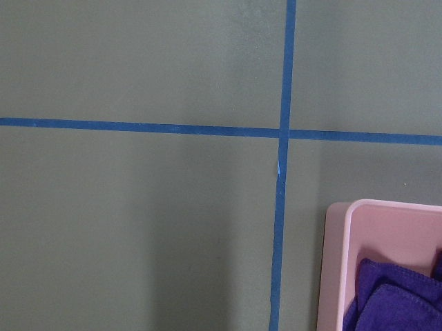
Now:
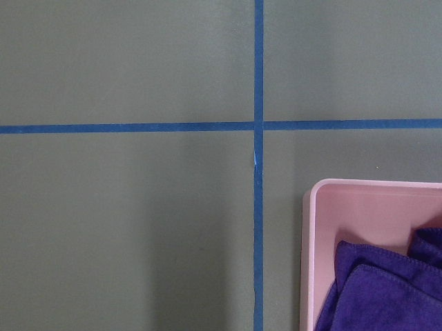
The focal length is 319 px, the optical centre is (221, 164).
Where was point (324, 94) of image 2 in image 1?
[355, 104]
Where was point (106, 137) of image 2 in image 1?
[124, 136]
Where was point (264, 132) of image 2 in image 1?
[290, 140]
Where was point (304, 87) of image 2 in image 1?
[334, 96]
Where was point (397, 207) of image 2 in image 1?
[423, 227]
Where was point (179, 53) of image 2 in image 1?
[205, 53]
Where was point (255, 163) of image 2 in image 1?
[279, 172]
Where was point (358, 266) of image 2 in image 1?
[381, 286]
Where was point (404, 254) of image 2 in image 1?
[428, 275]
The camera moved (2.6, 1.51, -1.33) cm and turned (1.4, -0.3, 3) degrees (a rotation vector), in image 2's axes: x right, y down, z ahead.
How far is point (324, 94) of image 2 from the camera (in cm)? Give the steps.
Same point in image 1: (355, 104)
Lens distortion: small
Corrected for the turn = (355, 104) rotated by (-1.4, 0.3, -3) degrees = (353, 105)
Parallax in x = 353 - 324 = 29 px
Pixels from centre = 353 - 221 = 132 px
Depth = (focal length × move right - pixels from centre × move ahead) / parallax = (319 × 2.6 - 132 × (-1.33)) / 29 = (829.4 - (-175.56)) / 29 = 1004.96 / 29 = 34.7 cm
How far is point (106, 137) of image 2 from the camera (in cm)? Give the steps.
Same point in image 1: (124, 136)
Lens distortion: small
Corrected for the turn = (124, 136) rotated by (-1.4, 0.3, -3) degrees = (125, 149)
Parallax in x = 125 - 106 = 19 px
Pixels from centre = 125 - 221 = -96 px
Depth = (focal length × move right - pixels from centre × move ahead) / parallax = (319 × 2.6 - (-96) × (-1.33)) / 19 = (829.4 - 127.68) / 19 = 701.72 / 19 = 36.9 cm
